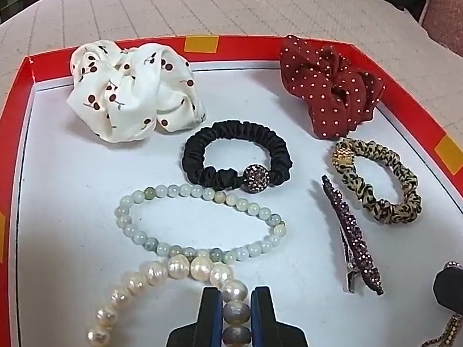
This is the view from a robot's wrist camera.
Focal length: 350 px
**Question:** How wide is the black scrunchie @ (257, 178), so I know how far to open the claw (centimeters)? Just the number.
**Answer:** 5.6

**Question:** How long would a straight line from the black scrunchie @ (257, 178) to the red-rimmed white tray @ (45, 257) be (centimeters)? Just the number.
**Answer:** 10.5

